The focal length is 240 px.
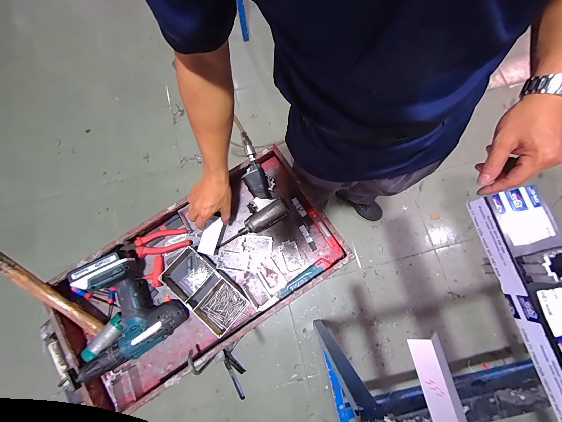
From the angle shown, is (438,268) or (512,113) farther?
(438,268)

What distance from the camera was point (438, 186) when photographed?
1327mm

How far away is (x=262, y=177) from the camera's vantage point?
0.614 metres

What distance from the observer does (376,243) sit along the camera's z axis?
50.43 inches

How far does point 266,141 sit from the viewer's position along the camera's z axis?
4.798 feet

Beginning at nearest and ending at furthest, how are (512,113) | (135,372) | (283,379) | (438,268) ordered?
1. (512,113)
2. (135,372)
3. (283,379)
4. (438,268)

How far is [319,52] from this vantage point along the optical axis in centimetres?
25.9

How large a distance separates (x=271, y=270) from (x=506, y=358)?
125.5cm

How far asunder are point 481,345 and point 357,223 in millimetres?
803

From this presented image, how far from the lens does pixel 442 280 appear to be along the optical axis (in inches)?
48.15

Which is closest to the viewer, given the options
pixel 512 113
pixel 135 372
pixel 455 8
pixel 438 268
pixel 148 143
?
pixel 455 8

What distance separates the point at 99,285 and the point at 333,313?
0.993m

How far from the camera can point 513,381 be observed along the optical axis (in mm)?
432

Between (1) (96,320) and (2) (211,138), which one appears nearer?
(2) (211,138)

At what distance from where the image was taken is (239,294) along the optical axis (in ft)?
1.947

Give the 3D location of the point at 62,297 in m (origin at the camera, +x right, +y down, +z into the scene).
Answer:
(-0.498, 0.196, 0.554)

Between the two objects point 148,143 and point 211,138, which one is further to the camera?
point 148,143

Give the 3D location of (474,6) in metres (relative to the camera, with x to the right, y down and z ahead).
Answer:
(0.154, -0.162, 0.194)

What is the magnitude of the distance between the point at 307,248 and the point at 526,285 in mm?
411

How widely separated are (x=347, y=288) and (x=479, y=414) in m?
0.819

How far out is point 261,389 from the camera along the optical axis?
1.105 metres

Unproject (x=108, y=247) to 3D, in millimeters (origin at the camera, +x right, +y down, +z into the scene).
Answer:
(-412, 86, 579)

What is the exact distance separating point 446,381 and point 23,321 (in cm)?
191.6
